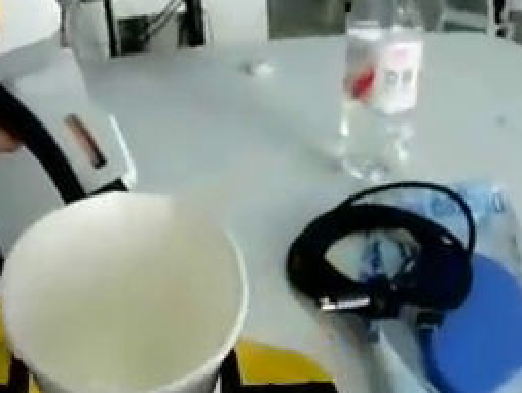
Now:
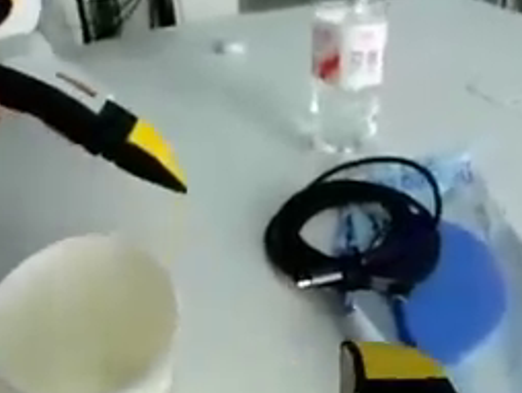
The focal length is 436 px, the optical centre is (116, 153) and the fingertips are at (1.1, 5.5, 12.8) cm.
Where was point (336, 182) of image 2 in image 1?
[362, 206]
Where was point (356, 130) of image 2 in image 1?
[385, 156]
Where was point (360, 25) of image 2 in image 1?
[396, 43]
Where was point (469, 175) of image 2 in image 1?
[501, 206]
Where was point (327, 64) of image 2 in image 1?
[361, 82]
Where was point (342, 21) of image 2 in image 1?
[377, 39]
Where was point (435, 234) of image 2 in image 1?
[467, 265]
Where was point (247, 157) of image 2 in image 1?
[271, 178]
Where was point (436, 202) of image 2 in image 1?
[469, 231]
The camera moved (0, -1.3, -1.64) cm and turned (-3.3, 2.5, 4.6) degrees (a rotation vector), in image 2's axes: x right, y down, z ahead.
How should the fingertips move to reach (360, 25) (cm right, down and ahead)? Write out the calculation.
In image 1: (396, 43)
Lens distortion: too large to triangulate
Depth: about 26.5 cm
Right of the camera: about 17.3 cm
Down from the camera: about -9.0 cm
From the fingertips = (right, down, depth) - fingertips = (17.3, -9.0, 26.5) - (1.1, 5.5, 12.8) = (16.2, -14.5, 13.7) cm
Between the fingers? no
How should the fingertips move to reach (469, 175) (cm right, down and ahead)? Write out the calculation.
In image 1: (501, 206)
Lens distortion: large, but it has little effect on this depth
Corrected for the turn = (501, 206) rotated by (3.3, -2.5, -4.6) degrees = (469, 150)
Shift in y = 150 - 175 = -25 px
Pixels from centre = 150 - 153 = -3 px
Depth = (focal length * move down - pixels from centre * move ahead) / shift = (436 * (-1.3) - (-3) * (-1.64)) / (-25) = (-566.8 - 4.92) / (-25) = -571.72 / (-25) = 22.9 cm
Right of the camera: about 24.5 cm
Down from the camera: about 1.6 cm
From the fingertips = (right, down, depth) - fingertips = (24.5, 1.6, 22.9) - (1.1, 5.5, 12.8) = (23.4, -3.9, 10.1) cm
Between the fingers? no
